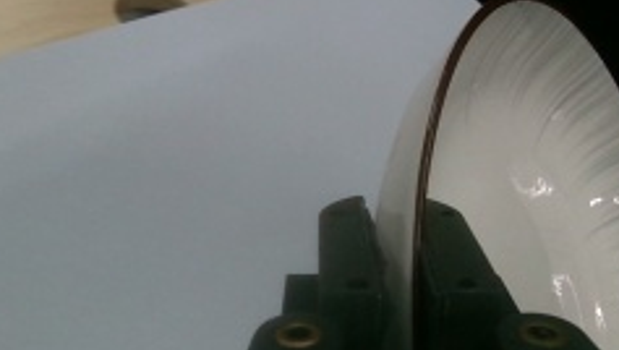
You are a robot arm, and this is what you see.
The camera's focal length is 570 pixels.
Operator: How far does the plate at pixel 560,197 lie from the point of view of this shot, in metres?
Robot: 0.192
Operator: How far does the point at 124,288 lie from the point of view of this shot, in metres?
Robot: 0.238
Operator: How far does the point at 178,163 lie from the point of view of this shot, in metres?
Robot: 0.284
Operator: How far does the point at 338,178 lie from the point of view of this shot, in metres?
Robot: 0.315
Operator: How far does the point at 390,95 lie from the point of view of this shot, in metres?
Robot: 0.371
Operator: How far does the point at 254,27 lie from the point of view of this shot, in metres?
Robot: 0.362
